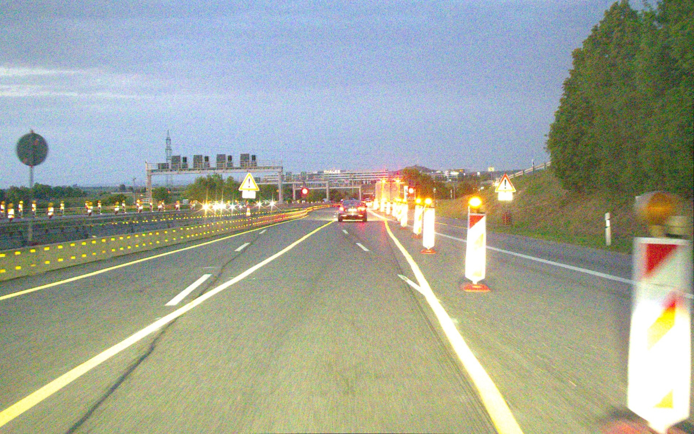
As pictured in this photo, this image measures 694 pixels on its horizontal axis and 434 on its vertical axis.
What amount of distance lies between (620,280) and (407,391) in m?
13.9

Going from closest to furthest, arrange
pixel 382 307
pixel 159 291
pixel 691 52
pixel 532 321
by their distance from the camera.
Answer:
pixel 532 321
pixel 382 307
pixel 159 291
pixel 691 52

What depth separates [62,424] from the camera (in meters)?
8.24

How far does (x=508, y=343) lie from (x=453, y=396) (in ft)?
11.3

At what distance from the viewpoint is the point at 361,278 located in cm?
2291

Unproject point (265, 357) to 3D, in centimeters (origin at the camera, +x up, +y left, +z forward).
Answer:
(-136, 75, 1164)

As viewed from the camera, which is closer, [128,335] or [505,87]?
[128,335]

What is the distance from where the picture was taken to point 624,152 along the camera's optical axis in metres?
56.2

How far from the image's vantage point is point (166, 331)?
1399 centimetres

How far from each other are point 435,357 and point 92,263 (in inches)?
654

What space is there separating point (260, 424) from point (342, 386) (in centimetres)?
163

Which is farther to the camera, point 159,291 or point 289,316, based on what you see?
point 159,291

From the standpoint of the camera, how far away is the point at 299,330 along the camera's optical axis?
46.2ft

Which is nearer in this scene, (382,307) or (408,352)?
(408,352)

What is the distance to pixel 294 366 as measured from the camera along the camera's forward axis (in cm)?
1099

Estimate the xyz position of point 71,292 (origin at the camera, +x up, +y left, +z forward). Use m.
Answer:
(-1.22, 4.21, 19.07)

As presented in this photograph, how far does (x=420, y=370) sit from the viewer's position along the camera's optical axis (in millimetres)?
10914

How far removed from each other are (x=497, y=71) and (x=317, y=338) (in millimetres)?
8450

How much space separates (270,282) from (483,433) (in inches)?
541

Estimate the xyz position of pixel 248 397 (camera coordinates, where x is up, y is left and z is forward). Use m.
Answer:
(-1.40, 0.73, 9.41)

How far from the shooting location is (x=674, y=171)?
158ft

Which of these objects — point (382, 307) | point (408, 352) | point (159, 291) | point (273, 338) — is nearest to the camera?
point (408, 352)

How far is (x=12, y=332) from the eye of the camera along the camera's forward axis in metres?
13.8
